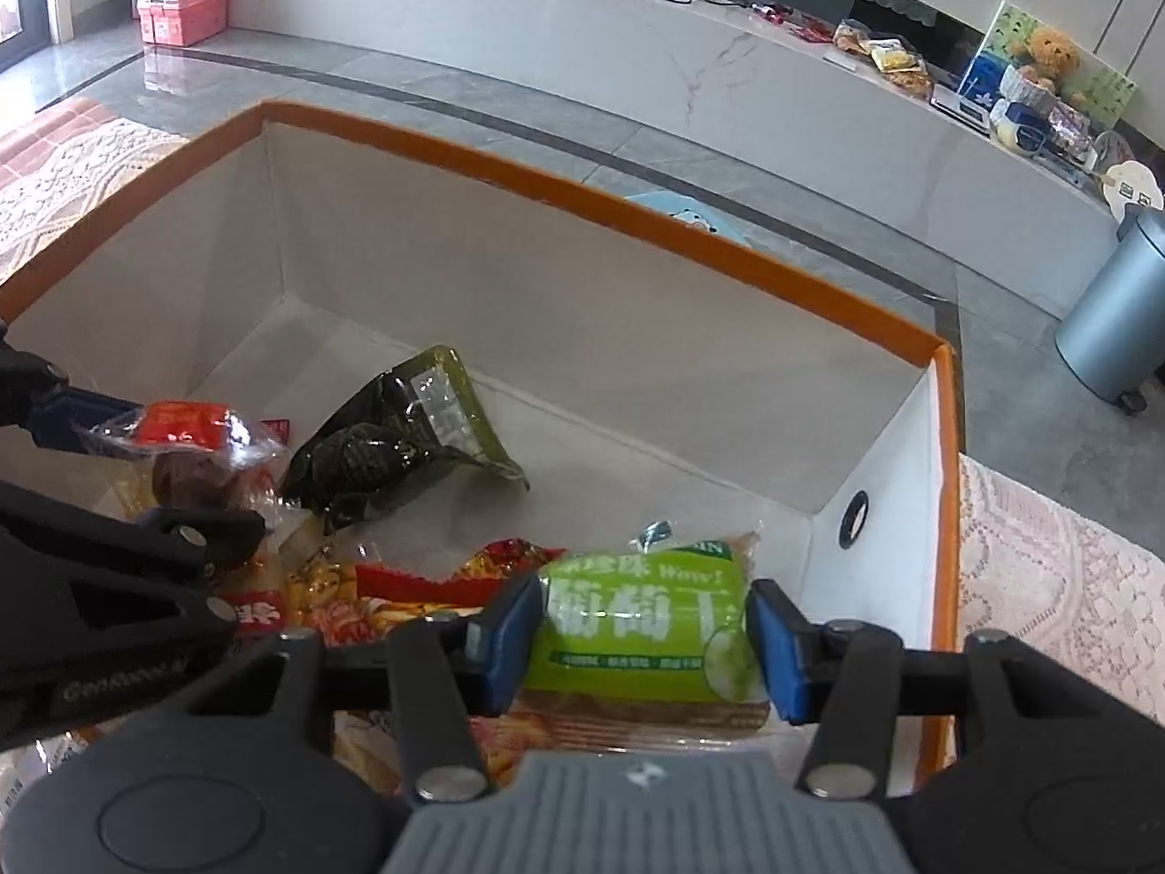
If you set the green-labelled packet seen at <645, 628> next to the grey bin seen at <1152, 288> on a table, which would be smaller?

The green-labelled packet

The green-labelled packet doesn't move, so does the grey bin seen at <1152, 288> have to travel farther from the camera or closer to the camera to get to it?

Closer

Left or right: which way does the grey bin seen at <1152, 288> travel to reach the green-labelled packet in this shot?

Left

